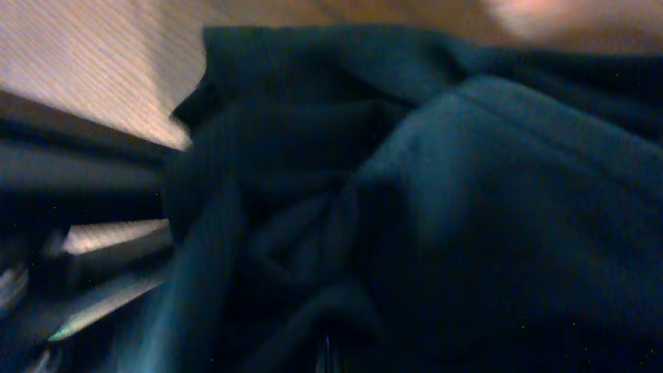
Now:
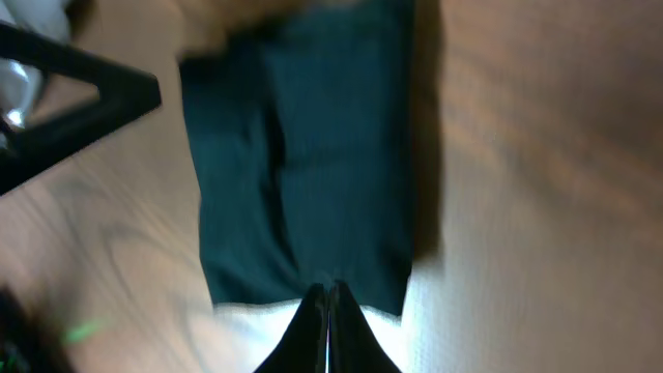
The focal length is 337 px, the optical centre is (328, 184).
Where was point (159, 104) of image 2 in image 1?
moved
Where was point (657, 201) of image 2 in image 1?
out of view
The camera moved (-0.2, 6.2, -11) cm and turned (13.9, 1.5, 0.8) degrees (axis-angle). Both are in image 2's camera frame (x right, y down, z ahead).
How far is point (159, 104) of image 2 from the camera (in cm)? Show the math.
Same point in image 1: it moved, so can't triangulate
Depth by eye ≈ 15.5 cm
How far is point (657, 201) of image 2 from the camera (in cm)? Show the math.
Same point in image 1: out of view, so can't triangulate
Depth by eye ≈ 15.6 cm
